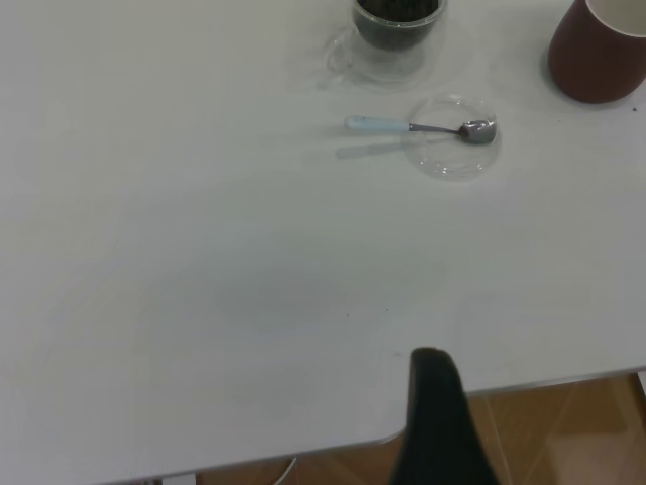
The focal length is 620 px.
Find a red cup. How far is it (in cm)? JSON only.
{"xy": [598, 50], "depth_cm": 52.9}
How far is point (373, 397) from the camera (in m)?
0.46
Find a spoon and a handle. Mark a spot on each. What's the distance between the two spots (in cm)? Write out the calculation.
Spoon: at (478, 131), depth ≈ 55.3 cm
Handle: at (364, 123), depth ≈ 55.4 cm
Offset in the image plane ≈ 10.2 cm
Depth offset = 55.4 - 55.3 = 0.1 cm
Total distance = √(offset in the image plane² + depth offset²) = √(10.2² + 0.1²) = 10.2 cm
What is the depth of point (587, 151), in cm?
55.7
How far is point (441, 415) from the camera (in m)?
0.10
